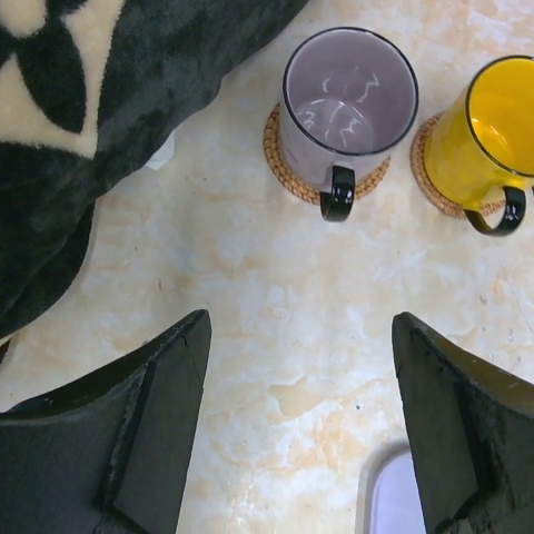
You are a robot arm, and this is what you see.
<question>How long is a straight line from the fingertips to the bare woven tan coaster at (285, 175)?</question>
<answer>225 millimetres.</answer>
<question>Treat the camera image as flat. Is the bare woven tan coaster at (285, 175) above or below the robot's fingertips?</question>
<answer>Above.</answer>
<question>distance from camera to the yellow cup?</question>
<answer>356 millimetres.</answer>
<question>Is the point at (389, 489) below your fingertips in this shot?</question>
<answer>Yes.</answer>
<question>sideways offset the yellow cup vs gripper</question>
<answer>Right: 172 millimetres.</answer>
